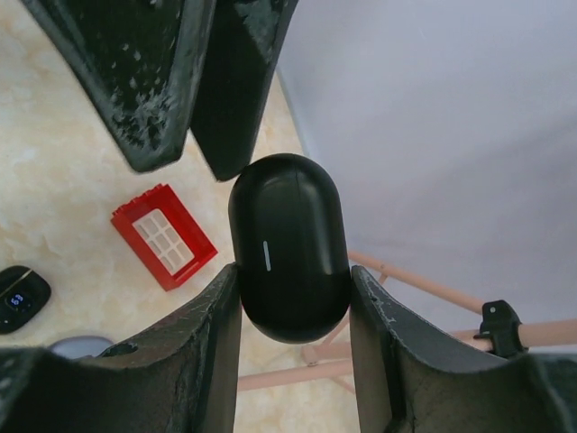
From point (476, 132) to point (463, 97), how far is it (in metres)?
0.05

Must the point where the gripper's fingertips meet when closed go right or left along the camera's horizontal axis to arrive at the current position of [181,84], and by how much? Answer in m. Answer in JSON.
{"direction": "left", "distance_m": 0.028}

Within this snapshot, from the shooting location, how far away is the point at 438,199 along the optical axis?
0.55m

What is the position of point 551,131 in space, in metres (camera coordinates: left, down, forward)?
(-0.313, -0.101, 0.444)

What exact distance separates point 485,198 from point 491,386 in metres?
0.53

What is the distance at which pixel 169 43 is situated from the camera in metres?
0.09

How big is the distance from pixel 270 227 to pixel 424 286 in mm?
334

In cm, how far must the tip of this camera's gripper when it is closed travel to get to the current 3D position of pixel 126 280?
31.5

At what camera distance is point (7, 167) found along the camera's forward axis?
37.0 centimetres

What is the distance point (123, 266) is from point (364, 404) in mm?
369

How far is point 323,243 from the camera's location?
0.419 ft

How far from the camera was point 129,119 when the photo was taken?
0.09 m

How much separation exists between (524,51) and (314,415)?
52.9cm

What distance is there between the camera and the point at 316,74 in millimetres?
655

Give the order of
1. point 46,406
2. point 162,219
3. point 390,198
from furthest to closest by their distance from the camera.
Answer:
point 390,198, point 162,219, point 46,406

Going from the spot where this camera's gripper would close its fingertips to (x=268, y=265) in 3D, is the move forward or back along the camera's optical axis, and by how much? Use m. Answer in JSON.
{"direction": "back", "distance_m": 0.021}

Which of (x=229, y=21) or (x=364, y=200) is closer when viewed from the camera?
(x=229, y=21)

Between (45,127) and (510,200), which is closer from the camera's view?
(45,127)

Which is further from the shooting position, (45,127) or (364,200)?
(364,200)

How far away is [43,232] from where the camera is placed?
1.225 ft

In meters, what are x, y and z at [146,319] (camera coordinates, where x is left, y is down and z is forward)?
(0.147, 0.107, 0.411)

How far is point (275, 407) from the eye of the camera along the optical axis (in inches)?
18.96

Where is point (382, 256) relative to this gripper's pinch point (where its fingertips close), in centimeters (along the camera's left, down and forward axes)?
(-15.1, 4.4, 48.4)

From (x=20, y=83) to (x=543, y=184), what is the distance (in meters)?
0.59

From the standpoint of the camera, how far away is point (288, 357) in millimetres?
517

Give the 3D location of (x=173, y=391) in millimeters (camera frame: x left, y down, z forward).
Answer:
(16, 25, 56)

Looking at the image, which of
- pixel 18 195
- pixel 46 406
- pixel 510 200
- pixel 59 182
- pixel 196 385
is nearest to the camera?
pixel 46 406
